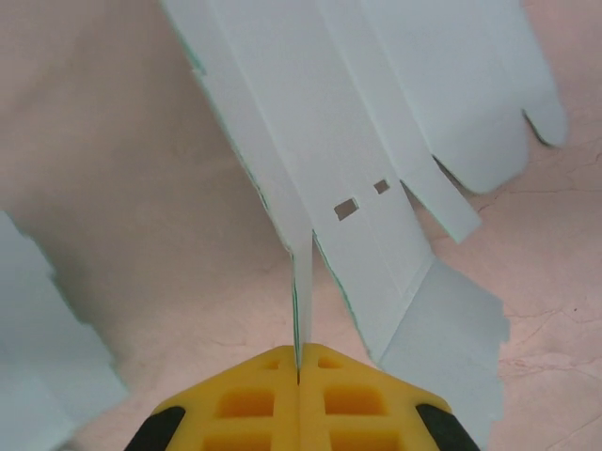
Camera-to-surface at (69,207) range (millimeters)? Roughly is fine. -> 183 millimetres
Given 400 millimetres, is the surface at (140,198) nearer the camera than that? (yes/no) -> Yes
Does the gap between the lens and the surface at (388,44) exceed 110 millimetres? (yes/no) -> Yes
